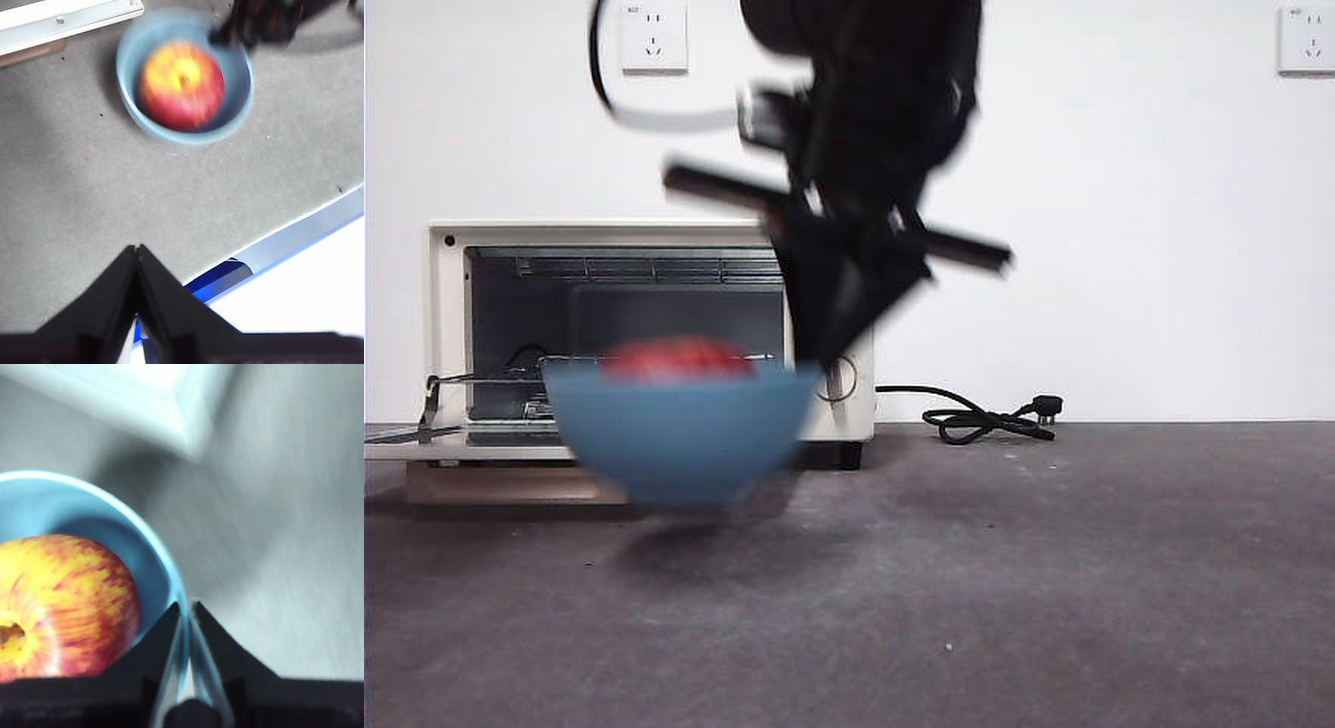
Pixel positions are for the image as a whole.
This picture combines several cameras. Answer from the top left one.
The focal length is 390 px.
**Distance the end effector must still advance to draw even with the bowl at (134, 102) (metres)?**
0.277 metres forward.

